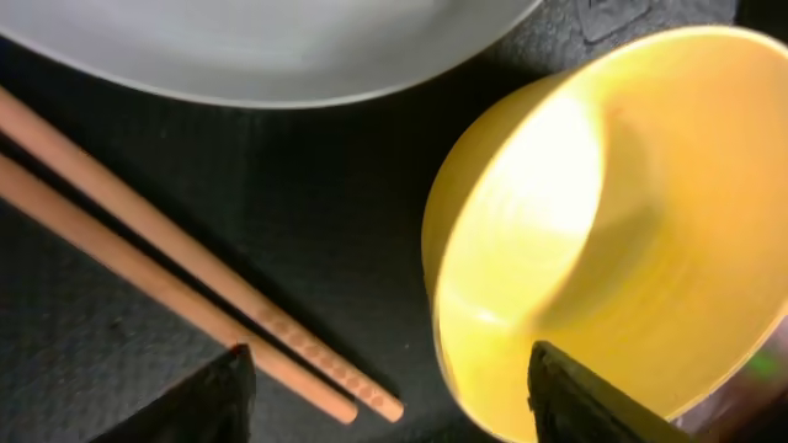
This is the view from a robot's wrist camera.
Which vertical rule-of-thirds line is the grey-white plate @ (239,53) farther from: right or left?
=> right
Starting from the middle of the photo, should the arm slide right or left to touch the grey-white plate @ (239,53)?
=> left
